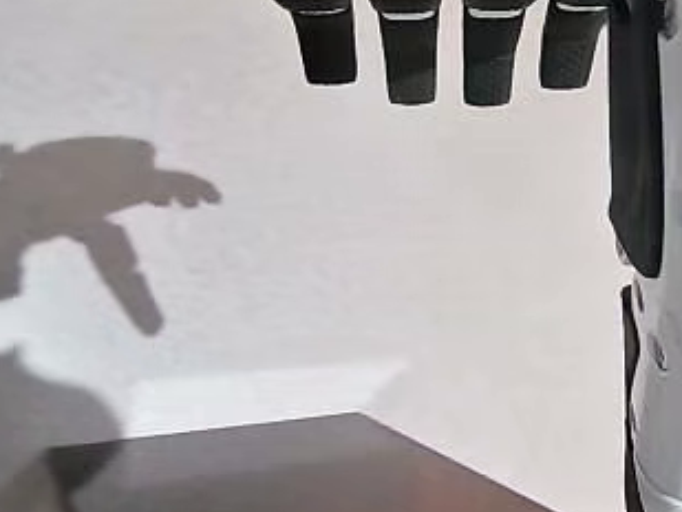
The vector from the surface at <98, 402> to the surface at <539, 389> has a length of 47 cm.
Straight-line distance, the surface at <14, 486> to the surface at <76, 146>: 26 cm.
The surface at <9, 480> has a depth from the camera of 60 cm.
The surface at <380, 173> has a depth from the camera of 77 cm.
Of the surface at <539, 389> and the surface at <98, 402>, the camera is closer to the surface at <98, 402>.
